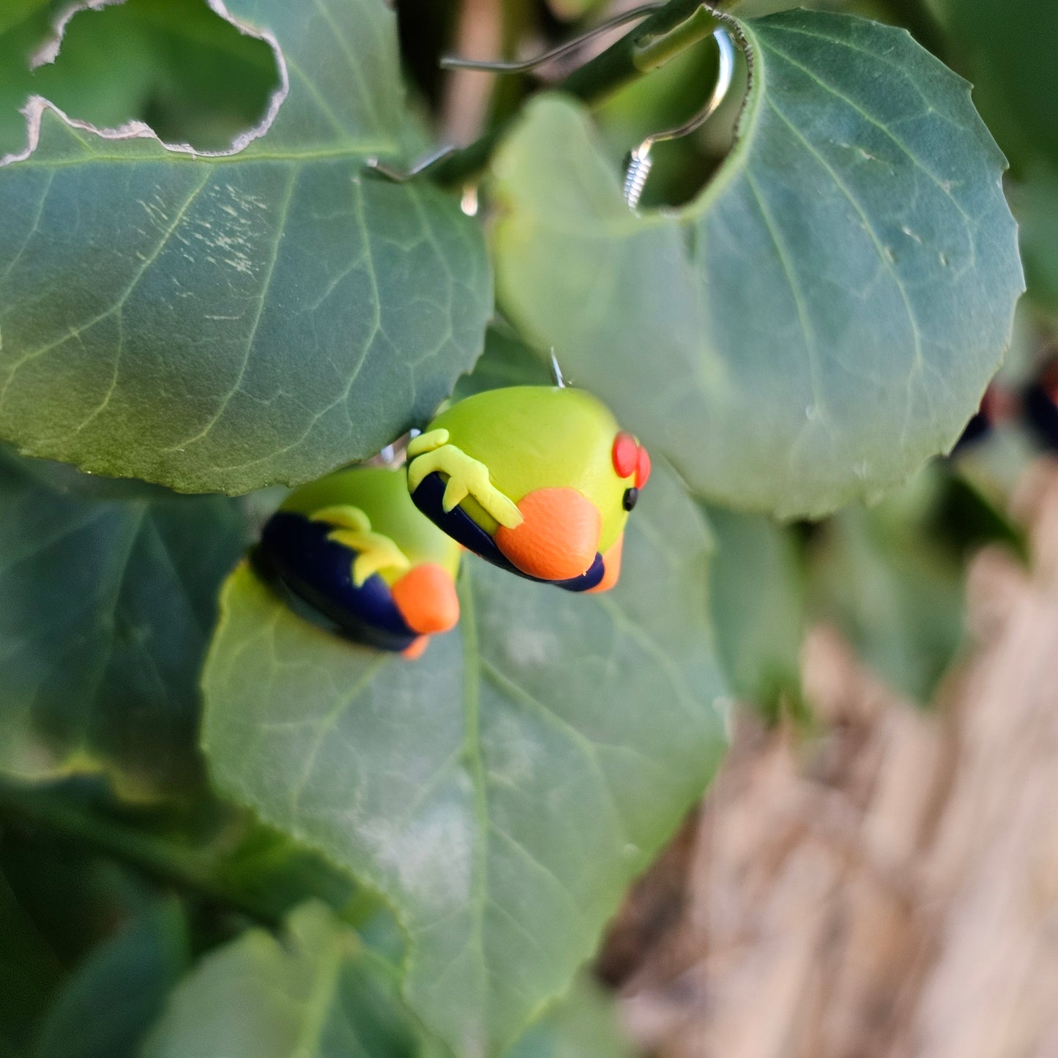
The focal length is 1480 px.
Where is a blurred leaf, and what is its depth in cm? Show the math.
Pixel: (777, 270)
Edges: (511, 316), (1015, 232)
Size in pixels = √((1015 − 511)² + (316 − 232)²) = 511 px
Physical size ≈ 3.5 cm
Distance = focal length × physical size ÷ size in pixels = 1480 × 3.5 ÷ 511 = 10.1 cm
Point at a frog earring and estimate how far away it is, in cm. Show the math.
Pixel: (532, 482)
Edges: (416, 438), (625, 518)
Size in pixels = √((625 − 416)² + (518 − 438)²) = 224 px
Physical size ≈ 1.5 cm
Distance = focal length × physical size ÷ size in pixels = 1480 × 1.5 ÷ 224 = 9.9 cm
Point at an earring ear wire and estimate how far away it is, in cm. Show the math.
Pixel: (682, 130)
Edges: (624, 200), (732, 43)
Size in pixels = √((732 − 624)² + (200 − 43)²) = 191 px
Physical size ≈ 1.6 cm
Distance = focal length × physical size ÷ size in pixels = 1480 × 1.6 ÷ 191 = 12.4 cm
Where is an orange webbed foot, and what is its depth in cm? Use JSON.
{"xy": [553, 534], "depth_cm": 9.9}
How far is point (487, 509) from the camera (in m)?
0.100
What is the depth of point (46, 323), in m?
0.100
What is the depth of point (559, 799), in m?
0.141
